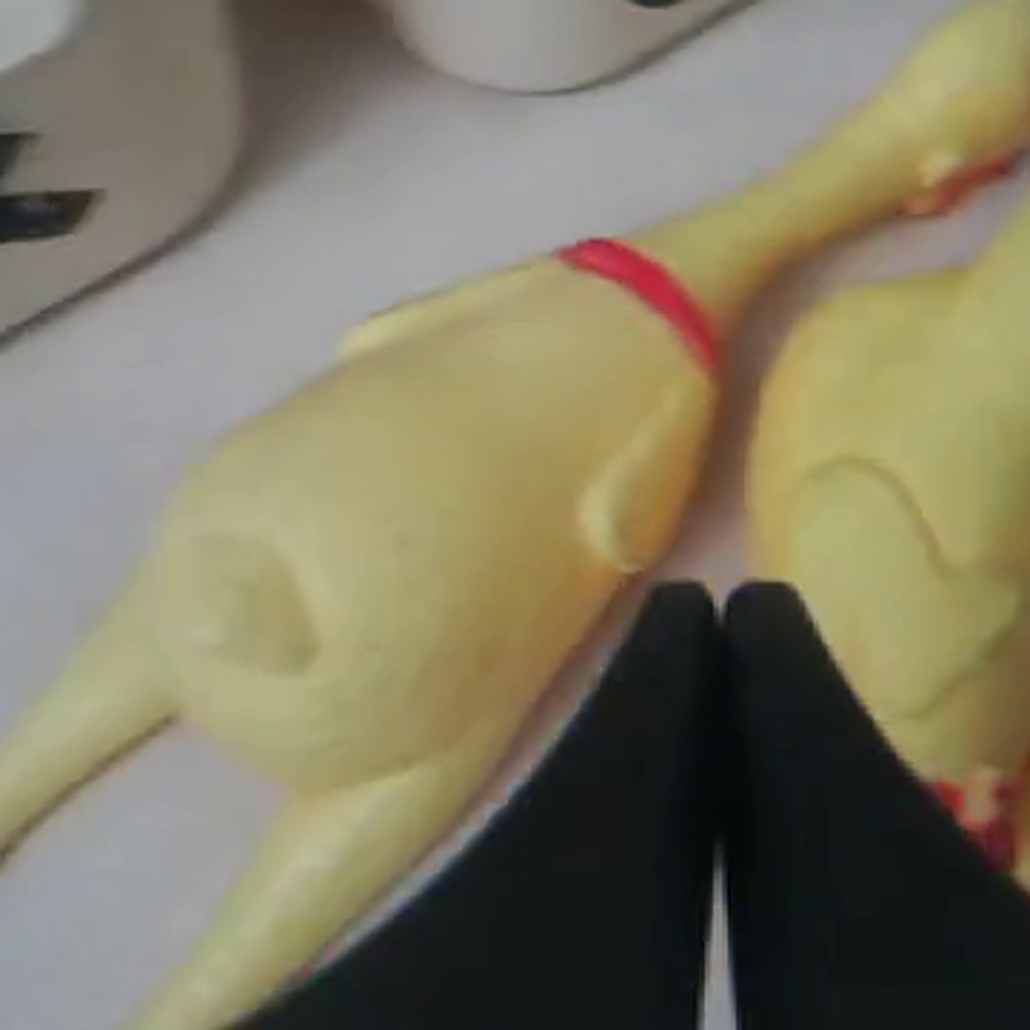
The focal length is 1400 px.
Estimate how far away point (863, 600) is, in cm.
25.6
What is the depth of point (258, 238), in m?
0.374
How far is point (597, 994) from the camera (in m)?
0.062
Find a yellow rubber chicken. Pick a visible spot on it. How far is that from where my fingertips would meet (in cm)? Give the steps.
Where the fingertips would meet: pixel (729, 685), depth ≈ 12.0 cm
Yellow rubber chicken: pixel (360, 592), depth ≈ 25.2 cm
Forward = object depth - fingertip depth = 25.2 - 12.0 = 13.2 cm
Right of the fingertips ≈ -6.4 cm
Down from the fingertips ≈ 1.8 cm
Straight-line distance = sqrt(forward^2 + right^2 + down^2) = sqrt(13.2^2 + (-6.4)^2 + 1.8^2) = 14.8 cm
